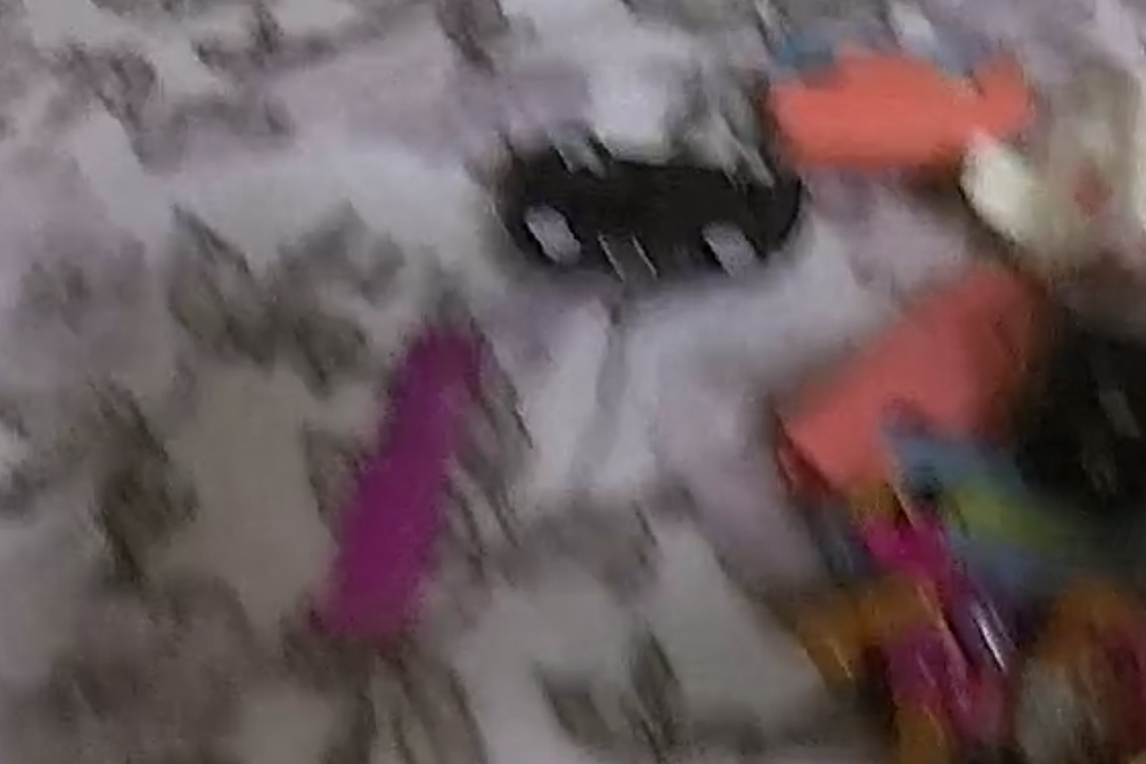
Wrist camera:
- If the purple lighter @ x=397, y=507 were moved to the other side of the black toy car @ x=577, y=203, which way would it travel in the picture, left or right?
Options: left | right
- right
- If the items were numbered upward starting from the bottom of the picture, which of the purple lighter or the black toy car gets the larger number?
Options: the purple lighter | the black toy car
- the black toy car
- Which way must the camera pan, right or left, for the purple lighter to arrive at the middle of the frame?
Options: left | right
- left
- If you scatter-plot the objects' pixel coordinates on matplotlib's default y-up axes without inverting them, which of the black toy car or the purple lighter is plotted higher?
Options: the black toy car | the purple lighter
- the purple lighter
